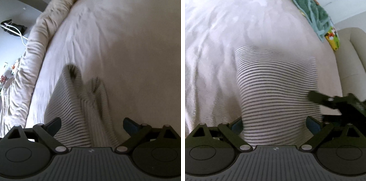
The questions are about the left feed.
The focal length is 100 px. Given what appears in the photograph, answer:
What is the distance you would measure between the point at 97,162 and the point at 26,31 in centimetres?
294.2

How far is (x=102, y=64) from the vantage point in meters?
0.244

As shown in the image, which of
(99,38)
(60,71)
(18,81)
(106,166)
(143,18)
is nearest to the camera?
(106,166)

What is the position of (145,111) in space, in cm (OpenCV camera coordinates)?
(8.9, 3.4, 15.2)

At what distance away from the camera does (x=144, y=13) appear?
0.197 meters

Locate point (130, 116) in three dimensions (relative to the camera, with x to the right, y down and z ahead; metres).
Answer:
(0.069, 0.045, 0.167)

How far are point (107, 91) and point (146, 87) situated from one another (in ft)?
0.261

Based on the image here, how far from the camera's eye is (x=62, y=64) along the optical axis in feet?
1.252

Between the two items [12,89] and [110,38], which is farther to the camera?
[12,89]

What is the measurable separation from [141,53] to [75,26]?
1.242ft

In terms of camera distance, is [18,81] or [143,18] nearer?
[143,18]

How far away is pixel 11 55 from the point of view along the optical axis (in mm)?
1830

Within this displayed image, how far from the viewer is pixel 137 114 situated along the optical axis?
160 millimetres

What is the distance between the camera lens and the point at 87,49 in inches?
11.93

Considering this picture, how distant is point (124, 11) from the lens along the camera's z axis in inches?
9.83

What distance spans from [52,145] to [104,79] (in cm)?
18.9

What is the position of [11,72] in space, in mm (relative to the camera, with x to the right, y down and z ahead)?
(-1736, -411, 1806)

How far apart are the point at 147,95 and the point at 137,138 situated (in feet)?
0.372

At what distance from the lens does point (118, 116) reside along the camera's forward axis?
0.594 feet

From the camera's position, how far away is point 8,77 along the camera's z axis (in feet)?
5.938

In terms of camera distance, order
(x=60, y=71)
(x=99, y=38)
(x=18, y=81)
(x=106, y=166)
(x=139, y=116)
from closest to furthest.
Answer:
(x=106, y=166) → (x=139, y=116) → (x=99, y=38) → (x=60, y=71) → (x=18, y=81)

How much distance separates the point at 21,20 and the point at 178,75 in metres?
3.144

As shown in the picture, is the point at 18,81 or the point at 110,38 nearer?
the point at 110,38
